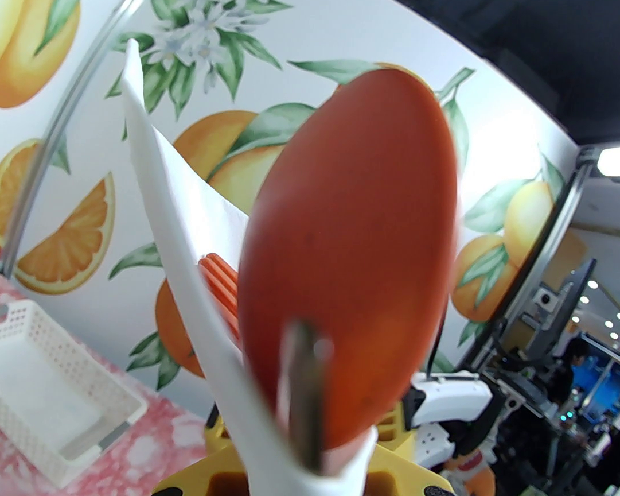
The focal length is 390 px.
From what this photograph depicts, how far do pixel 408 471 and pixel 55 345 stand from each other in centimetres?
66.5

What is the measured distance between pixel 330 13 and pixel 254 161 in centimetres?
33.4

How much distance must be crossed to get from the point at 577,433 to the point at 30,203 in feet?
13.30

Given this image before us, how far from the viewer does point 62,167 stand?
2.209 ft

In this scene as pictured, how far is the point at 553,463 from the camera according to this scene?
8.072ft

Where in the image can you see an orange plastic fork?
[217,279]

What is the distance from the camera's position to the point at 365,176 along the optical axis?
0.235 ft

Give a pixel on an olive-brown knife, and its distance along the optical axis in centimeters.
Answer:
(304,380), 6.2 centimeters

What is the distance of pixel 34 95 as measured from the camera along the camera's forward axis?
20.81 inches

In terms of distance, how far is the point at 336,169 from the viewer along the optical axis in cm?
7.7

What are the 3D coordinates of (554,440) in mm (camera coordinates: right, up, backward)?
(2187, -1692, -2553)

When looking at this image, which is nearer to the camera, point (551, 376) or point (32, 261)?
point (32, 261)

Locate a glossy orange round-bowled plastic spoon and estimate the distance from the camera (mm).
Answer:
(344,254), 69 mm

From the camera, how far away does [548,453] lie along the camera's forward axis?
2534 mm

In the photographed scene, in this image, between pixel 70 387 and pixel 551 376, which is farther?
pixel 551 376

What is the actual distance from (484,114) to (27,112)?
35.32 inches

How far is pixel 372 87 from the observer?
7.9 cm

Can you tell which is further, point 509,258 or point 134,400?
point 509,258

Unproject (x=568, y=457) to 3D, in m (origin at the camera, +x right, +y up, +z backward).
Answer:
(2.336, -1.867, -2.427)

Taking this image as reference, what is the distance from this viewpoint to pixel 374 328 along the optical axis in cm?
6.1
